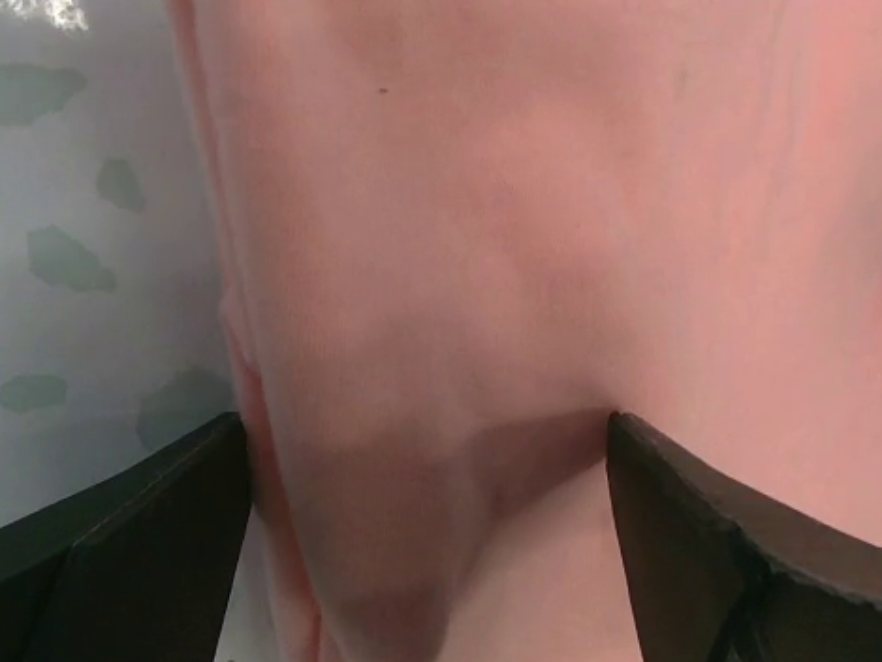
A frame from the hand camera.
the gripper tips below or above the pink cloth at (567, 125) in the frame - below
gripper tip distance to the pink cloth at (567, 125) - 68 mm
